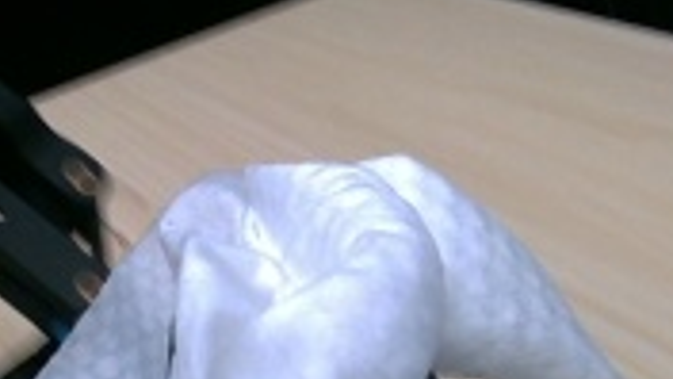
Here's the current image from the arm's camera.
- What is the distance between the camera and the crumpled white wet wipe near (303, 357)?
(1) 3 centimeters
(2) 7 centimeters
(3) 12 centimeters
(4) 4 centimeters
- 2
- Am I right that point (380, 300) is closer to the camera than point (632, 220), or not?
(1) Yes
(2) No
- 1
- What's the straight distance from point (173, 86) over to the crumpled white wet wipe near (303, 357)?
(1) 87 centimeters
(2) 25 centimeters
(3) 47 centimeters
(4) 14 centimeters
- 3
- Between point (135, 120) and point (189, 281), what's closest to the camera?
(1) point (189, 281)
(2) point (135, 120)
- 1
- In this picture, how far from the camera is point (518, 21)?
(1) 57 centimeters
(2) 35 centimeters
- 1
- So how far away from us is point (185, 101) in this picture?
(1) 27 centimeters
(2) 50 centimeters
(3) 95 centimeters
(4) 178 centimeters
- 2
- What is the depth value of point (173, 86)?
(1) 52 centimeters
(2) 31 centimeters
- 1
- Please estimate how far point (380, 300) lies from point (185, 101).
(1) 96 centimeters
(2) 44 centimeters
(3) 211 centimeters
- 2
